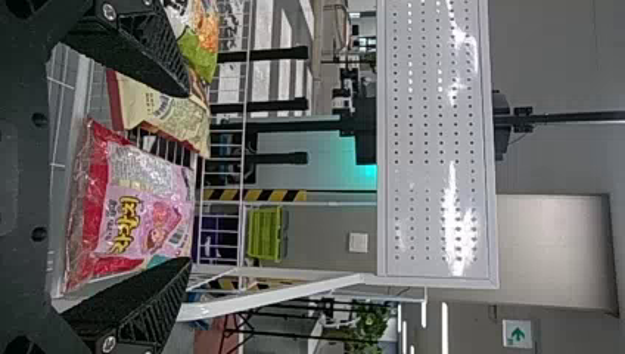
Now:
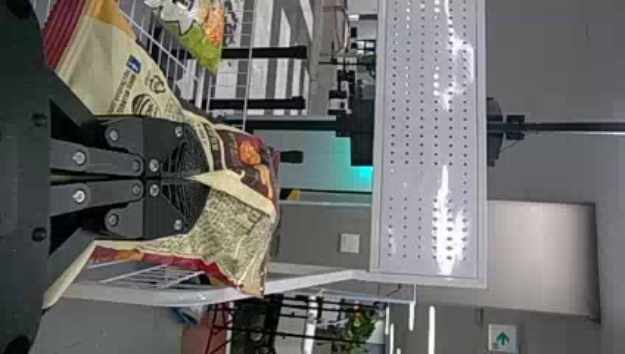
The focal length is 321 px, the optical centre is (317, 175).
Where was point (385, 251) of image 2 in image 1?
[392, 253]
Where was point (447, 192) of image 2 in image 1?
[454, 191]
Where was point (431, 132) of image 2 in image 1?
[435, 129]
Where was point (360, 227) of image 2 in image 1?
[368, 227]
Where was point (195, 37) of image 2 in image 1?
[189, 44]
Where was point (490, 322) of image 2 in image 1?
[503, 318]
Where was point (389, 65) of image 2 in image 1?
[390, 63]
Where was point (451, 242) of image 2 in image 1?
[461, 242]
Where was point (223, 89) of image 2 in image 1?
[226, 93]
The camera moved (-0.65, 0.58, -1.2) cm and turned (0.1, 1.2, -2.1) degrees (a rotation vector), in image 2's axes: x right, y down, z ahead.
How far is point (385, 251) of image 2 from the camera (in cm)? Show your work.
Match in image 1: (392, 253)
Lens distortion: small
With the camera's turn undone = (392, 253) rotated by (-0.1, -1.2, 2.1) degrees = (382, 256)
Disparity in y = 256 − 251 = 5 px, too small to triangulate
Depth ≈ 54.5 cm
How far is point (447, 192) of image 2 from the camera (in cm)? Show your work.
Match in image 1: (454, 191)
Lens distortion: small
With the camera's turn undone = (454, 191) rotated by (-0.1, -1.2, 2.1) degrees = (445, 196)
Disparity in y = 196 − 192 = 4 px, too small to triangulate
Depth ≈ 54.5 cm
